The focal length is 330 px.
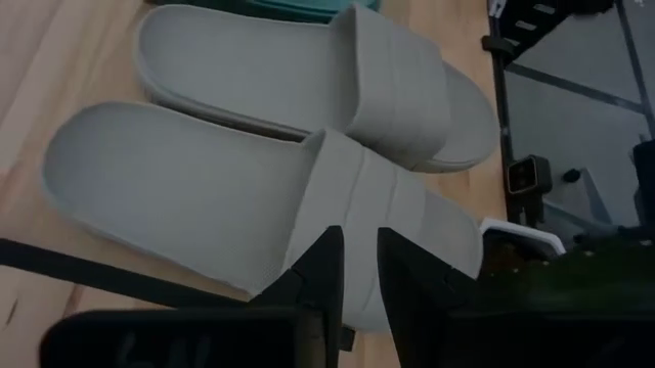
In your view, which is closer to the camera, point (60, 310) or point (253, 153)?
point (253, 153)

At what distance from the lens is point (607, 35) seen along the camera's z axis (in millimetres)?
2254

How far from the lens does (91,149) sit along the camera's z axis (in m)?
0.177

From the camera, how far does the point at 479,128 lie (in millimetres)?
255

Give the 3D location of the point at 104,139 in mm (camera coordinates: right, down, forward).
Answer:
(-124, -27, 180)

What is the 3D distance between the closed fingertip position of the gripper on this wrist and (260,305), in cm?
5.4

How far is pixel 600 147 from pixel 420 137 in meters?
2.196

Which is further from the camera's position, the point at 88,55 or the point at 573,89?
the point at 573,89

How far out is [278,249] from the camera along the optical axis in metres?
0.182

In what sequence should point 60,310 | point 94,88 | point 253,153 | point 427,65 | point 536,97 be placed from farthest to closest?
1. point 536,97
2. point 94,88
3. point 60,310
4. point 427,65
5. point 253,153

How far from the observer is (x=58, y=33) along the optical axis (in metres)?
0.370

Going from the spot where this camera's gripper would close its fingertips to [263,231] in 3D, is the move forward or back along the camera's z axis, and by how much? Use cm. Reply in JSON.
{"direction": "forward", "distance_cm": 7.8}

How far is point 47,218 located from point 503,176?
1.643 feet

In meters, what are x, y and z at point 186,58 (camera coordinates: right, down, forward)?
(-0.092, -0.083, 0.212)

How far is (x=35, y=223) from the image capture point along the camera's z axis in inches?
7.24

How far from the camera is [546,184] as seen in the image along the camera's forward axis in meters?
0.426

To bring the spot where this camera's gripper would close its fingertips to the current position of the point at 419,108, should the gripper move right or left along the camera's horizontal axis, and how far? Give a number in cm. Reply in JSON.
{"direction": "right", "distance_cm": 4.8}

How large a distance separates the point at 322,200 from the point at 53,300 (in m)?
0.289

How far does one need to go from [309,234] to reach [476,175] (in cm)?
36.9

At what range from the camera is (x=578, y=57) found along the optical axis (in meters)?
2.079

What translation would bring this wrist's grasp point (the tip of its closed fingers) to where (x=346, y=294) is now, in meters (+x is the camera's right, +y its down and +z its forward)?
(-0.002, 0.035, 0.056)

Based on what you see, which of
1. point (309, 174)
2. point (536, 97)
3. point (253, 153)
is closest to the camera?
point (309, 174)

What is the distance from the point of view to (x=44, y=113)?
340mm

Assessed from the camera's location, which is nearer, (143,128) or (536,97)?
(143,128)

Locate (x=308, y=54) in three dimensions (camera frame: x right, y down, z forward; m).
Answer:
(-0.015, -0.096, 0.237)

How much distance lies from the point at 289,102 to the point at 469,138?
13.7 cm

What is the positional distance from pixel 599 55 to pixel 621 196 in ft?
3.372
